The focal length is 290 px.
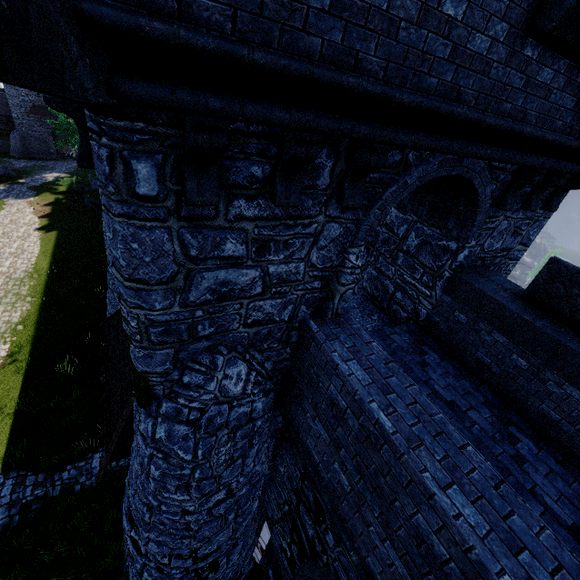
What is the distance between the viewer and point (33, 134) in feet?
128

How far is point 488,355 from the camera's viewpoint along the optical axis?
5.98 m

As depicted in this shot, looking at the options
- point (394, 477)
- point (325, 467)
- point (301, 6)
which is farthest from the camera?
point (325, 467)

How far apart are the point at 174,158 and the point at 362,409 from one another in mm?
3846

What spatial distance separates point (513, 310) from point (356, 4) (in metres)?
5.54

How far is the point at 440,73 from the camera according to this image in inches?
120

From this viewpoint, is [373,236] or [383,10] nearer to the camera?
[383,10]

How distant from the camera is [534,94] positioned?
384 centimetres

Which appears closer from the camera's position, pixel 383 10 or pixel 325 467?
pixel 383 10

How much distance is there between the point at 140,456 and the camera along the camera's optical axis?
5335mm

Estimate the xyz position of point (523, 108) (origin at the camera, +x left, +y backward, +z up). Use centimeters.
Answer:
(-313, -391, 244)

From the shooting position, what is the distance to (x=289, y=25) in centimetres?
223

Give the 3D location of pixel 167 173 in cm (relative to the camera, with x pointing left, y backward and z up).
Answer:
(121, -289, 116)

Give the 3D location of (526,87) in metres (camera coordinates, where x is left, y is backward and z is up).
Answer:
(-3.03, -3.72, 2.58)

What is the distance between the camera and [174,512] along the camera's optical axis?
5.67m

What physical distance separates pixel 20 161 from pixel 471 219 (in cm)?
5216

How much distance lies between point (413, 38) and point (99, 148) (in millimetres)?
3099

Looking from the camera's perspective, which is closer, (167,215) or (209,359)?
(167,215)

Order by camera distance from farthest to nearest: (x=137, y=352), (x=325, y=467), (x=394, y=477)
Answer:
(x=325, y=467) > (x=137, y=352) > (x=394, y=477)

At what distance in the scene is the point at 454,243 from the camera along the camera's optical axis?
6.31 meters

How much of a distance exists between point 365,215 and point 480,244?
380cm

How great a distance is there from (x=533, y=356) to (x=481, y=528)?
12.0 feet

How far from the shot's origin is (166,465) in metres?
4.82
